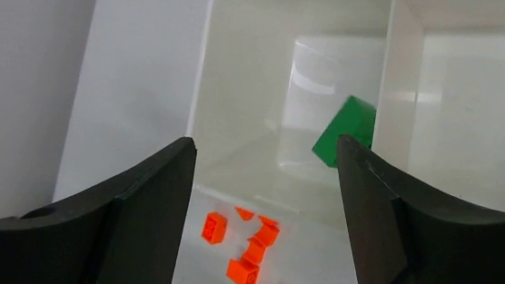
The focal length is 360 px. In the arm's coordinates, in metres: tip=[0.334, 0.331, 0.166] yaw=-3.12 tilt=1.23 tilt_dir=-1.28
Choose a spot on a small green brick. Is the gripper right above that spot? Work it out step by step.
Small green brick: pixel (353, 121)
Where the gripper would land: (386, 162)
Error right in the image ~ -0.007 m
Error up in the image ~ 0.025 m
Image right, in the arm's axes = (cos(yaw), sin(yaw)) = (cos(-3.12), sin(-3.12)) = (-1.000, -0.022)
Image up, in the arm's axes = (-sin(yaw), cos(yaw)) = (0.022, -1.000)
Move = error right * image right + error up * image up = -0.007 * (-1.000, -0.022) + 0.025 * (0.022, -1.000) = (0.008, -0.025) m
Goal = tip + move = (0.334, 0.331) + (0.008, -0.025) = (0.342, 0.306) m
Length of the move = sqrt(0.008**2 + (-0.025)**2) = 0.026 m
Lined up (within 0.02 m)? 0.026 >= 0.02, so no
